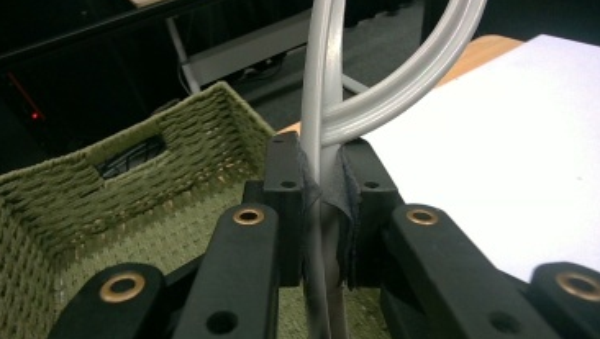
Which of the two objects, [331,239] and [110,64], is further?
[110,64]

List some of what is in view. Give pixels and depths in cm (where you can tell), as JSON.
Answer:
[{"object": "hanger", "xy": [404, 95]}, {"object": "basket", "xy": [68, 218], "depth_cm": 38.1}]

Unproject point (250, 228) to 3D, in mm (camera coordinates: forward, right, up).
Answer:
(73, -10, -12)

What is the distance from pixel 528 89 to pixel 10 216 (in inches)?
25.54

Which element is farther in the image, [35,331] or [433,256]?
[35,331]

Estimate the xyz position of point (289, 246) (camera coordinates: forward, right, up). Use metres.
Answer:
(0.085, -0.003, -0.019)

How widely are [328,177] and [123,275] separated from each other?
2.27 inches

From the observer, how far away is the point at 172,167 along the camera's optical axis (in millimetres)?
414

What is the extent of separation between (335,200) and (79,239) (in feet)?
1.330

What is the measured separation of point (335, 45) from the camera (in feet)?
0.345

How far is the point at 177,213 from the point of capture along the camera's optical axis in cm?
41.4

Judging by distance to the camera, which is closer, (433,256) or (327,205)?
(433,256)

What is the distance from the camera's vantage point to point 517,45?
0.633 meters

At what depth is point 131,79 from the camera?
1.485m

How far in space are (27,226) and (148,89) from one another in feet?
4.537

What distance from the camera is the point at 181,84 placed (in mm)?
1672

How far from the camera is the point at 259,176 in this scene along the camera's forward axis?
0.432 metres

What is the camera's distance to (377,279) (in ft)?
0.293
